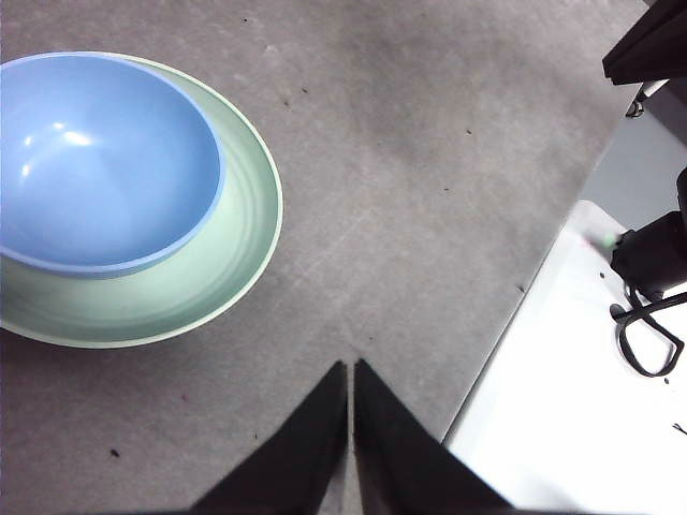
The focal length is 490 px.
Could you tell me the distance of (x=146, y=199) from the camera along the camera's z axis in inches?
11.33

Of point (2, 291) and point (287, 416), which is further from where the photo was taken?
point (287, 416)

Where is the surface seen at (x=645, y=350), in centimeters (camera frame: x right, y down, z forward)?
(26.6, 8.4, 44.4)

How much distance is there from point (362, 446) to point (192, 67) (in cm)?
35.8

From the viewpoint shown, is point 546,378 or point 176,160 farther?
point 546,378

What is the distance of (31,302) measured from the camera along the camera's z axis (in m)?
0.248

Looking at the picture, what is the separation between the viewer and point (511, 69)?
54.9 centimetres

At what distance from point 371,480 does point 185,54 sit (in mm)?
377

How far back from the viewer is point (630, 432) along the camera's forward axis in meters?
0.398

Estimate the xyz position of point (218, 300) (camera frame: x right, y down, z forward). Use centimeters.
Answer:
(-7.5, 2.4, 27.4)

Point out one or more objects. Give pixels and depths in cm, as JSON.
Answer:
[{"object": "bowl", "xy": [102, 161], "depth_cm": 28.8}, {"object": "plate", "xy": [242, 247], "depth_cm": 29.8}]

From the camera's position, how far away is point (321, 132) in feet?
1.319

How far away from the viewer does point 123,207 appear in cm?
28.5

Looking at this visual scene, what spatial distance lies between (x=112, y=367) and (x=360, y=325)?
0.158m

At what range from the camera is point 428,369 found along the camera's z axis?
35.2cm

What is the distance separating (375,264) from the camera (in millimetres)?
371

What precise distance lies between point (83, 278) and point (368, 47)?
33.9cm

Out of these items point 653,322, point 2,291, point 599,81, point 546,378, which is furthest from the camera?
point 599,81
